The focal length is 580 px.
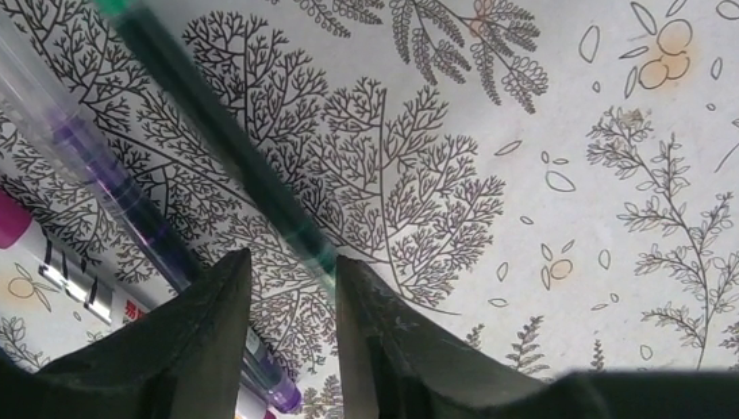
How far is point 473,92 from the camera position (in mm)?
149

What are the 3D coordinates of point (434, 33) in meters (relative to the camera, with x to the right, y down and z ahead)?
(0.015, -0.041, 0.138)

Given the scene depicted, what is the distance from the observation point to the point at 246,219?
152 mm

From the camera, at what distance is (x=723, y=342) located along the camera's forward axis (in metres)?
0.225

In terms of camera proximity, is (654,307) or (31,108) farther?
(654,307)

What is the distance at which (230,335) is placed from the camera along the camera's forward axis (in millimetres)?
129

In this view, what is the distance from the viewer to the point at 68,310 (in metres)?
0.153

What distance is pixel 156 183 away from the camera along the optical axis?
0.459 ft

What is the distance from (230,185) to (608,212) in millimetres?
111

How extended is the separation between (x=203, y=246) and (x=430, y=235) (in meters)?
0.064

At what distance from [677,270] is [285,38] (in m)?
0.148

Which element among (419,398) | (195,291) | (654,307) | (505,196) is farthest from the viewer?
(654,307)

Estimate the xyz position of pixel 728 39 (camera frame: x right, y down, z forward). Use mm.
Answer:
(91, -43, 159)

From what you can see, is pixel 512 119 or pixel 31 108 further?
pixel 512 119

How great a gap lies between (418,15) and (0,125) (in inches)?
3.91

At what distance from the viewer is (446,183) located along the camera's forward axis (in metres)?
0.161

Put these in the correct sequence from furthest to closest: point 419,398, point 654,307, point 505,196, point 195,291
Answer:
point 654,307 → point 505,196 → point 195,291 → point 419,398

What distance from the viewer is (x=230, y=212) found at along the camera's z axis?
0.150 metres

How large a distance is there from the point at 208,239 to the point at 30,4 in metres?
0.071

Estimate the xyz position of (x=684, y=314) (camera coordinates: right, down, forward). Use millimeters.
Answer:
(106, 36, 212)

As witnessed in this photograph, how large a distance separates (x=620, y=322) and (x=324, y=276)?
106 mm

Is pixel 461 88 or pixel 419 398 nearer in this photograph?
pixel 419 398

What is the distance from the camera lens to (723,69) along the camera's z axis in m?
0.163
